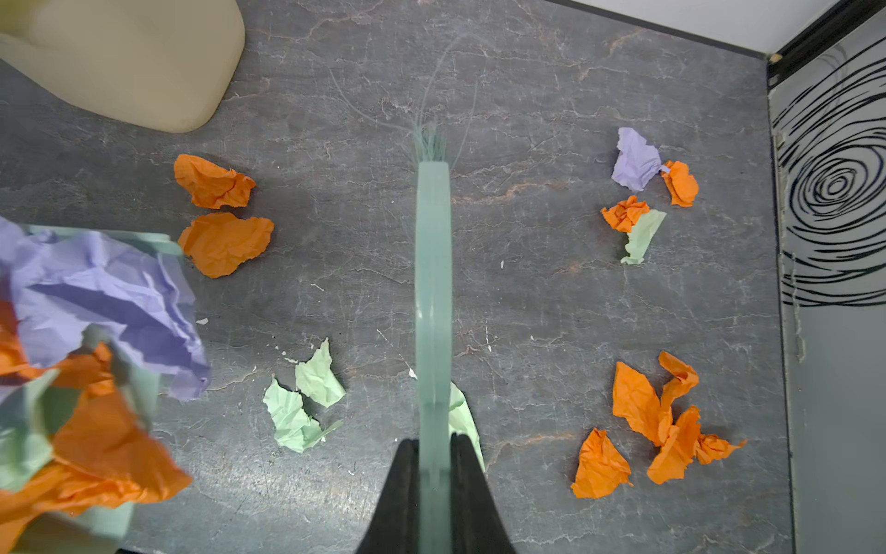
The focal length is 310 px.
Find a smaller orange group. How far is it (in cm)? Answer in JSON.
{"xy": [625, 212], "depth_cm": 35.0}
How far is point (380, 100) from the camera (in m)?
0.390
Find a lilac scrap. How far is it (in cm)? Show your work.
Pixel: (638, 164)
Edges: (617, 182), (648, 145)
Size in the image = sqrt((648 - 617)**2 + (182 - 145)**2) = 48 px
Actual size ~ 6.0 cm
Depth = focal length * actual size / size in the image = 310 * 6.0 / 48 = 38.8 cm
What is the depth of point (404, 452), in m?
0.083
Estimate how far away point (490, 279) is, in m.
0.349
